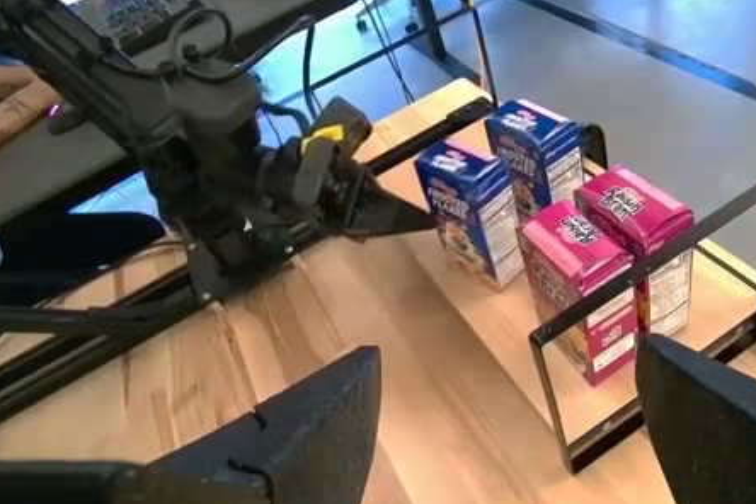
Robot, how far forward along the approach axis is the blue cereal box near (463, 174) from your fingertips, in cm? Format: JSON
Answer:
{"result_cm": 32.2}
